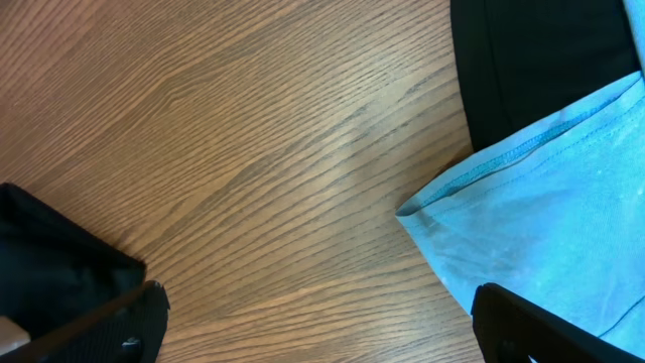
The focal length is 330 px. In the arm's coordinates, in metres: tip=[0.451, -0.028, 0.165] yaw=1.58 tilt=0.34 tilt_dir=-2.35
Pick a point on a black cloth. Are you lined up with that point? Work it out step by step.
Black cloth: at (545, 49)
Going straight down, the gripper lands at: (373, 185)
Offset right in the picture ≈ 0.106 m
Offset up in the picture ≈ 0.096 m
Picture right, in the arm's axes = (cos(yaw), sin(yaw)) = (cos(1.58), sin(1.58)) = (-0.009, 1.000)
Picture up, in the arm's axes = (-sin(yaw), cos(yaw)) = (-1.000, -0.009)
Move = offset right · picture right + offset up · picture up = 0.106 · (-0.009, 1.000) + 0.096 · (-1.000, -0.009) = (-0.097, 0.105) m
Goal = tip + move = (0.451, -0.028) + (-0.097, 0.105) = (0.354, 0.077) m
Distance to move = √((-0.097)² + 0.105²) = 0.143 m
Lined up (within 0.02 m)? 0.143 ≥ 0.02, so no
